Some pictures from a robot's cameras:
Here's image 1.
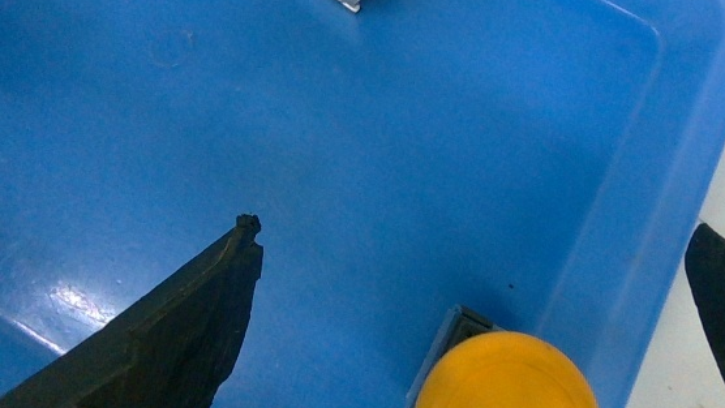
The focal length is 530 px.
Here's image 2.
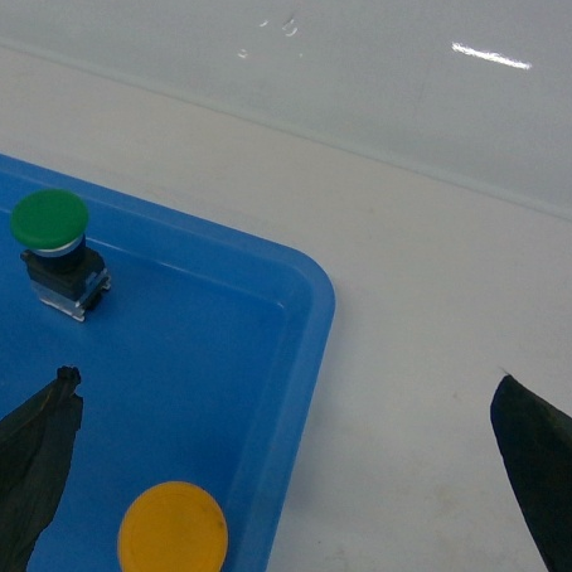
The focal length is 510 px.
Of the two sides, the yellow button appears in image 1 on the right.
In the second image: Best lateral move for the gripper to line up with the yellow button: left.
